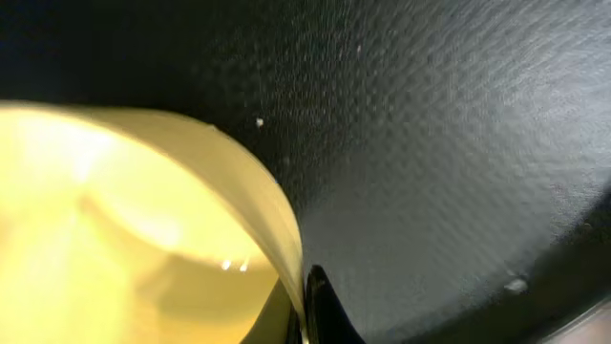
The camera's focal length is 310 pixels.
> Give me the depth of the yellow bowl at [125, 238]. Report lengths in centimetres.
Somewhere near 13.4 centimetres.
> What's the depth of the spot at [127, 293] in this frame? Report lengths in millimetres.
Somewhere near 132 millimetres.
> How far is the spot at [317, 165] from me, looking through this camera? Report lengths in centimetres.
That's 13.1 centimetres.
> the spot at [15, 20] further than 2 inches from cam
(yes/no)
yes
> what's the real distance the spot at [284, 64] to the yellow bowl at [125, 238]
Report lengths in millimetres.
It comes to 100 millimetres.
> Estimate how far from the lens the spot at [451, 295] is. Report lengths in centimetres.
It's roughly 15.8 centimetres from the lens.
